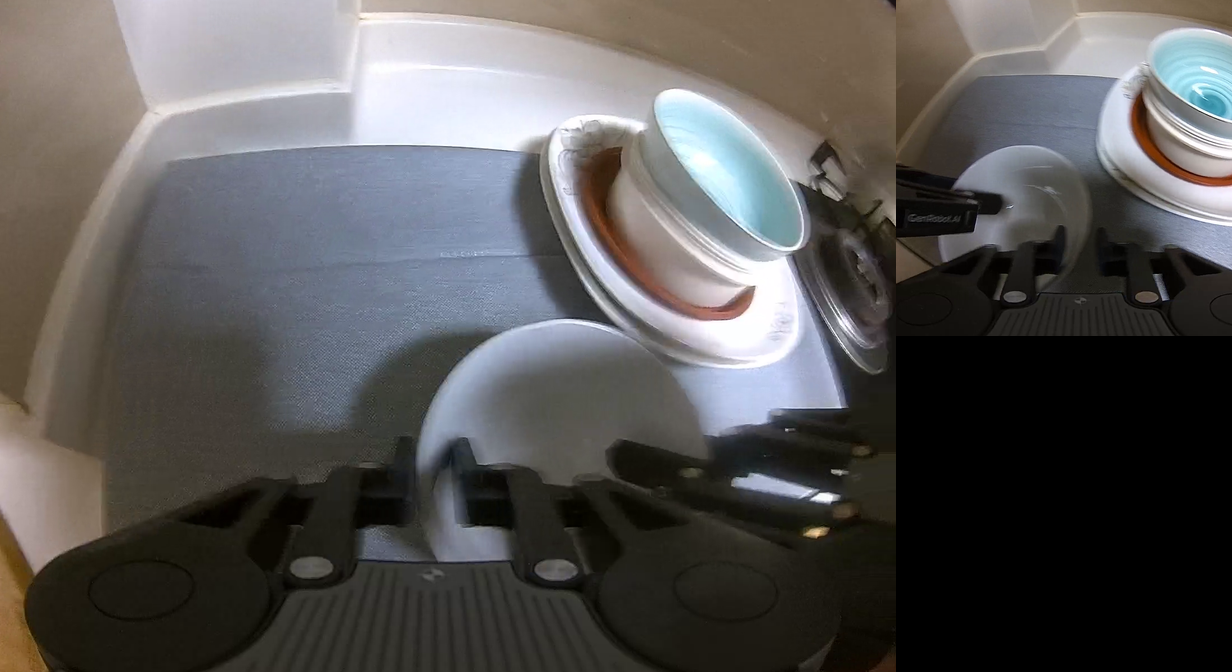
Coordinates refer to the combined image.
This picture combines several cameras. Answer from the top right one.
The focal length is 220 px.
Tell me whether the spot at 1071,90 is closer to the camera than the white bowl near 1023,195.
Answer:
No
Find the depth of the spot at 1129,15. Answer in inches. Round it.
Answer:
12 inches
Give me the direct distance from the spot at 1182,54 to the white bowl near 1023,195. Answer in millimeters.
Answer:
183 millimeters
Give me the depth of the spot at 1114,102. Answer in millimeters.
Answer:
202 millimeters
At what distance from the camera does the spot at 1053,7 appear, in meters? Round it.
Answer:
0.32 meters
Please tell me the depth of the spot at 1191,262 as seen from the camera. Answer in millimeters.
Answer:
70 millimeters
